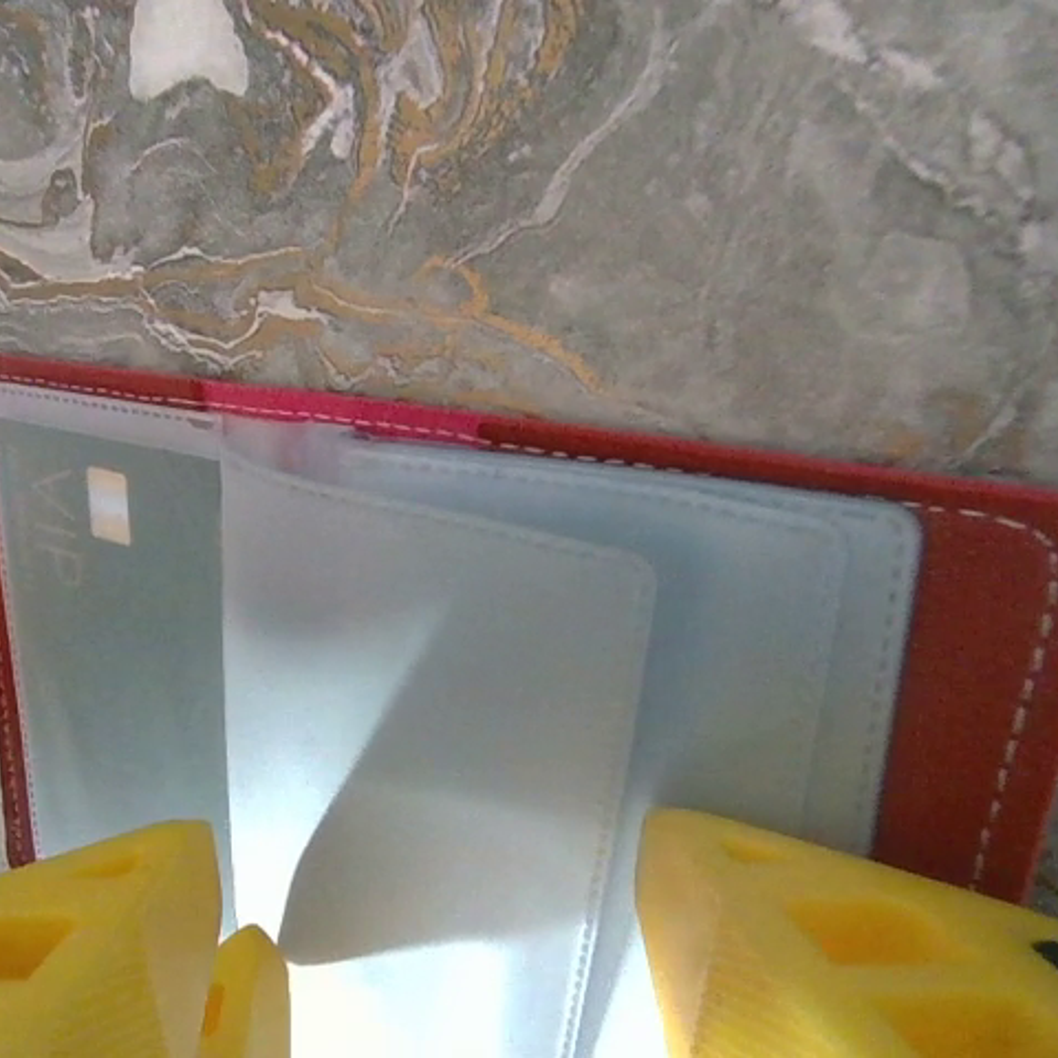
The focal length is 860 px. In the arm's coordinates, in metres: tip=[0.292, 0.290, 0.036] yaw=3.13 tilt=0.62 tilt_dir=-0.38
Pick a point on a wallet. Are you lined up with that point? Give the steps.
Wallet: pixel (408, 644)
Where the gripper would land, going straight down: (491, 799)
Offset right in the image ≈ -0.011 m
Offset up in the image ≈ 0.018 m
Image right, in the arm's axes = (cos(yaw), sin(yaw)) = (cos(3.13), sin(3.13)) = (-1.000, 0.012)
Image up, in the arm's axes = (-sin(yaw), cos(yaw)) = (-0.012, -1.000)
Move = offset right * image right + offset up * image up = -0.011 * (-1.000, 0.012) + 0.018 * (-0.012, -1.000) = (0.011, -0.018) m
Goal = tip + move = (0.292, 0.290) + (0.011, -0.018) = (0.303, 0.272) m
Length of the move = sqrt(0.011^2 + (-0.018)^2) = 0.021 m
Lined up (within 0.02 m)? 0.021 >= 0.02, so no
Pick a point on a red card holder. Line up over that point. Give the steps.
Red card holder: pixel (1017, 574)
Where the gripper would land, going straight down: (491, 799)
Offset right in the image ≈ 0.049 m
Offset up in the image ≈ 0.035 m
Image right, in the arm's axes = (cos(yaw), sin(yaw)) = (cos(3.13), sin(3.13)) = (-1.000, 0.012)
Image up, in the arm's axes = (-sin(yaw), cos(yaw)) = (-0.012, -1.000)
Move = offset right * image right + offset up * image up = 0.049 * (-1.000, 0.012) + 0.035 * (-0.012, -1.000) = (-0.049, -0.034) m
Goal = tip + move = (0.292, 0.290) + (-0.049, -0.034) = (0.243, 0.256) m
Length of the move = sqrt((-0.049)^2 + (-0.034)^2) = 0.060 m
Lined up already (within 0.02 m)? 0.060 >= 0.02, so no
